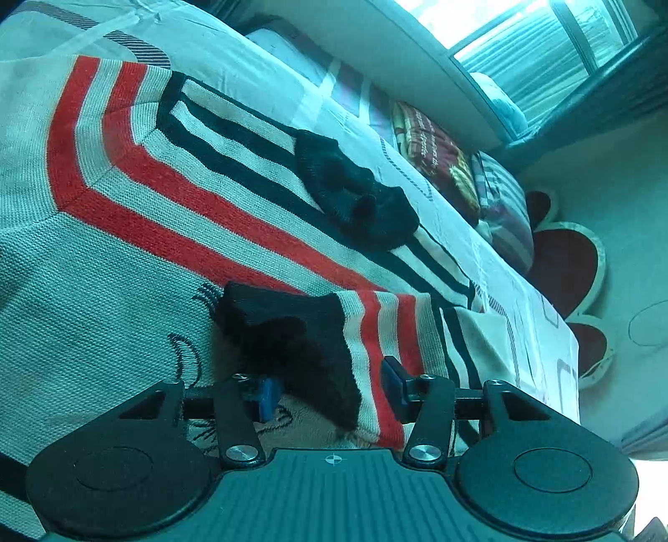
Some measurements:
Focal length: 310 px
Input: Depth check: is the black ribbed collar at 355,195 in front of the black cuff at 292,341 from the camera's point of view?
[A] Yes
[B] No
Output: [B] No
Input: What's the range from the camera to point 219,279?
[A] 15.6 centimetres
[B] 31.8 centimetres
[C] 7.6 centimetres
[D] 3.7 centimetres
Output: [A] 15.6 centimetres
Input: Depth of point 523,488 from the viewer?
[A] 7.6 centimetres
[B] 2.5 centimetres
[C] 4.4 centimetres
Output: [C] 4.4 centimetres
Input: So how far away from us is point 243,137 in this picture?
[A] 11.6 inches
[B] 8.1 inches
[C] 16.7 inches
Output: [B] 8.1 inches
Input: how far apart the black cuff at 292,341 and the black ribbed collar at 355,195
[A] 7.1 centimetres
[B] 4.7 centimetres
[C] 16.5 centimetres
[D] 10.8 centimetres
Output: [C] 16.5 centimetres
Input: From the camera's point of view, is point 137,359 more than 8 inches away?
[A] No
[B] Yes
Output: [A] No
